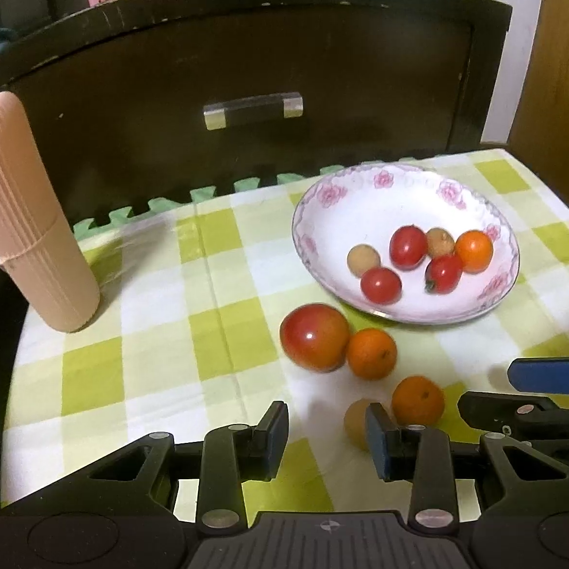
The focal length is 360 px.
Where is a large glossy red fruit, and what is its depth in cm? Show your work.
Pixel: (315, 333)
Endpoints: (280, 329), (347, 343)
Size in pixels = √((347 - 280)² + (343 - 329)²) = 68 px
Actual size ≈ 4.2 cm
Depth = focal length · actual size / size in pixels = 360 · 4.2 / 68 = 22.2 cm
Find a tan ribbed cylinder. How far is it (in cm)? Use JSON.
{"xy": [54, 263], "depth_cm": 19.1}
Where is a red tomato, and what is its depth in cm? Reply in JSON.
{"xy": [409, 241], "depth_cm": 26.6}
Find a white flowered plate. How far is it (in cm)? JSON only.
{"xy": [358, 204], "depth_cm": 31.8}
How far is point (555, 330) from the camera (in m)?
0.261
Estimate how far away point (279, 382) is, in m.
0.233
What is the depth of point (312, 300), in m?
0.271
